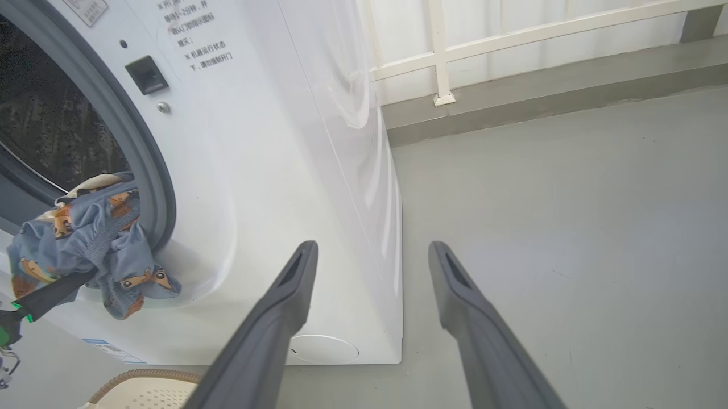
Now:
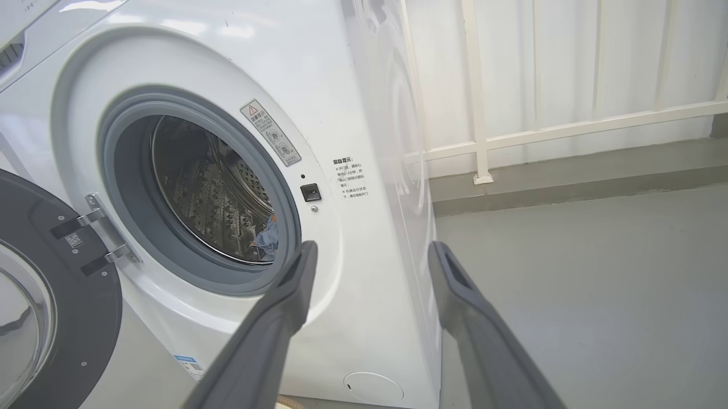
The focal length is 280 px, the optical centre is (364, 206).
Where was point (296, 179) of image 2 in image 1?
[115, 52]
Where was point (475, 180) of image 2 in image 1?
[436, 101]
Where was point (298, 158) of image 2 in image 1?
[102, 6]
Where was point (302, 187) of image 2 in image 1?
[130, 67]
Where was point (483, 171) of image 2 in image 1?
[444, 90]
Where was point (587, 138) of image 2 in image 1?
[556, 46]
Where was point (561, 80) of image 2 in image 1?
out of view
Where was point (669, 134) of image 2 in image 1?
[641, 38]
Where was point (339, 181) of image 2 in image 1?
[174, 34]
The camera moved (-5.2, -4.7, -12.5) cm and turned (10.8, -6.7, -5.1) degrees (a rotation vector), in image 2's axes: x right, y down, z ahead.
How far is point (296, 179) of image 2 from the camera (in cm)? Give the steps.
Match in image 1: (115, 52)
Lens distortion: too large to triangulate
Depth ≈ 33.3 cm
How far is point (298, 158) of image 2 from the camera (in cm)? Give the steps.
Match in image 1: (102, 6)
Lens distortion: too large to triangulate
Depth ≈ 31.8 cm
